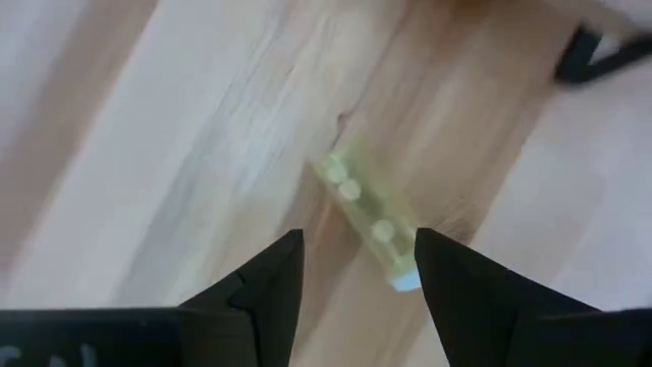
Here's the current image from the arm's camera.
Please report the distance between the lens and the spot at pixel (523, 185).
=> Approx. 150 mm
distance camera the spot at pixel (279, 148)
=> Approx. 147 mm
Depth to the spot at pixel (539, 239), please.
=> Approx. 151 mm
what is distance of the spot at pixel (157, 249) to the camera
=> Approx. 147 mm
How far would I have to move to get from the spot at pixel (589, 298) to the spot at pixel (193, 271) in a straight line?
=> Approx. 183 mm
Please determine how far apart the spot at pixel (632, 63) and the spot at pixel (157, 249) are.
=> Approx. 204 mm
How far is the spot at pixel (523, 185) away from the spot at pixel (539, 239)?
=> Approx. 26 mm
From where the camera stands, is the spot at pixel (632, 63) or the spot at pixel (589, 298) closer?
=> The spot at pixel (632, 63)
